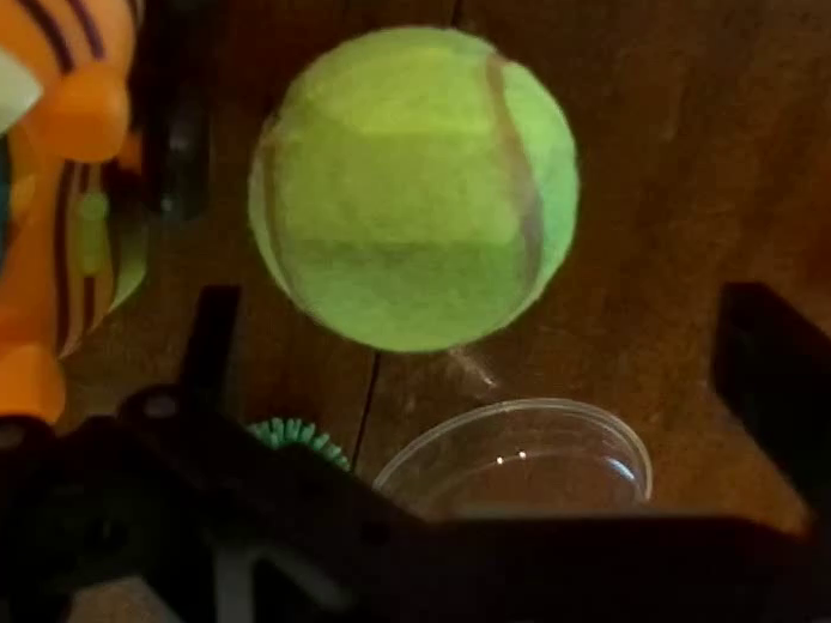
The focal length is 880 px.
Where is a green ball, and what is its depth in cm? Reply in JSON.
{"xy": [412, 175], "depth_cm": 14.4}
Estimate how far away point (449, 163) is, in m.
0.144
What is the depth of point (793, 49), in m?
0.207
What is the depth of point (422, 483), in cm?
26.1
